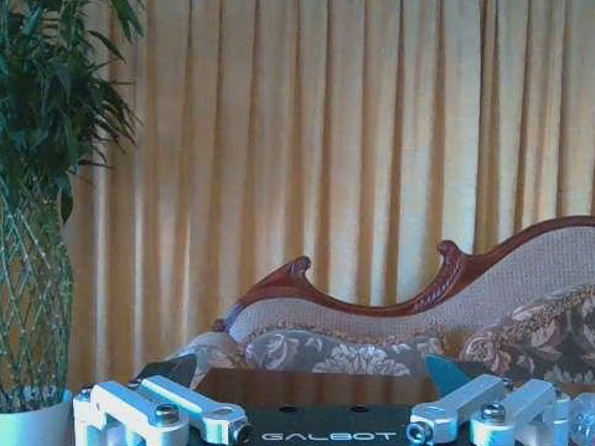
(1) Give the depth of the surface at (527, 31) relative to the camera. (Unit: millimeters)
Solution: The depth is 2431 millimeters.
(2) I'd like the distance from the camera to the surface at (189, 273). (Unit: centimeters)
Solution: The surface at (189, 273) sits about 247.3 centimeters away.
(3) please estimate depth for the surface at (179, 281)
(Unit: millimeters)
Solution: 2481 millimeters or so.
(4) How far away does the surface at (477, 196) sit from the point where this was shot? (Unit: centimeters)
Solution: About 237.1 centimeters.
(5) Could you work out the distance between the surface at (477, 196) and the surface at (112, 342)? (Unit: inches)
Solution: Roughly 77.7 inches in a straight line.
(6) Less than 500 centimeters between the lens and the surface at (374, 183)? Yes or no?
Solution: yes
